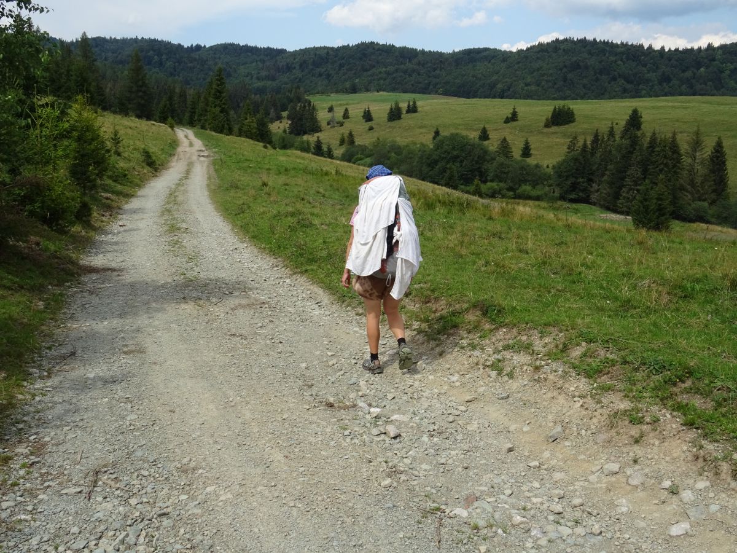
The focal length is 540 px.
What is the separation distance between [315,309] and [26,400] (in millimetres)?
4507

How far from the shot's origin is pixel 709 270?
9391 millimetres

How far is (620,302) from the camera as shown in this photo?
25.4 feet

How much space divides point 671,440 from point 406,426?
2.30 metres

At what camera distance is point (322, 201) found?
71.7 ft

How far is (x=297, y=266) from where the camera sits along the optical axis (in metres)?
11.7

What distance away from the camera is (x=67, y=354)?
6941 millimetres

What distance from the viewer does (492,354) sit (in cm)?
648

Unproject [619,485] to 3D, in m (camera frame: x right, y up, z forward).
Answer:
(1.96, -1.63, 4.23)

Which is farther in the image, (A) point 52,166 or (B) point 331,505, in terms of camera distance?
(A) point 52,166

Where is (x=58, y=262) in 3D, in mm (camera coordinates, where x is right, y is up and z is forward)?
(-6408, 298, 11172)

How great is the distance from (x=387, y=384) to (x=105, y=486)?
10.1 feet

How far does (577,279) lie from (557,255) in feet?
5.95

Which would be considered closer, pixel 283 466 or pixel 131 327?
pixel 283 466

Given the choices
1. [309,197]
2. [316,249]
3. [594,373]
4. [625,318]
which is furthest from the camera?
[309,197]

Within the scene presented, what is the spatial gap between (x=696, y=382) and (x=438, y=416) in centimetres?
238

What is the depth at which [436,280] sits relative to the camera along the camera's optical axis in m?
9.04

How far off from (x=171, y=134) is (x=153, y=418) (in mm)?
65245

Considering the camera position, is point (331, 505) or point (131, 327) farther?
point (131, 327)

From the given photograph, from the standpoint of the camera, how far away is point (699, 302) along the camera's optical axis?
7.90m

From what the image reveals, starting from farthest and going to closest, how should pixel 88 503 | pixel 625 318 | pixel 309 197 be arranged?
pixel 309 197, pixel 625 318, pixel 88 503

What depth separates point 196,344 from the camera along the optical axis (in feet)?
24.5

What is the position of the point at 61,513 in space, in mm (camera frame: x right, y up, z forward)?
(-2180, -1682, 3846)
